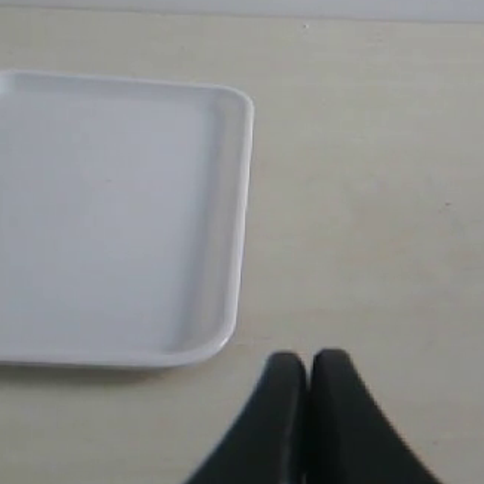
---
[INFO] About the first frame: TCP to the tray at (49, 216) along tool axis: 28.9 cm
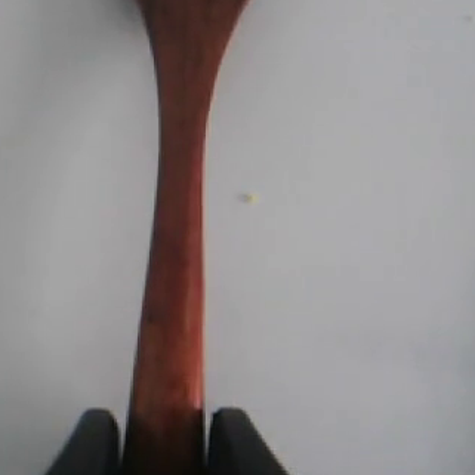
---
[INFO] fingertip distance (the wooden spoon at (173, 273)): 3.2 cm
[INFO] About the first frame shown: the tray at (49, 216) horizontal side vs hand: Left
